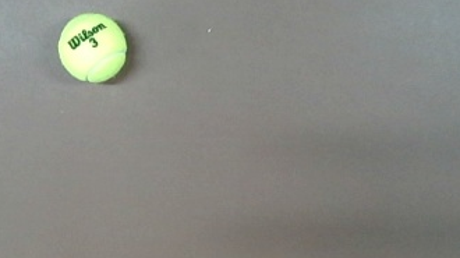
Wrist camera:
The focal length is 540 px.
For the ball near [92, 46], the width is 66 mm.
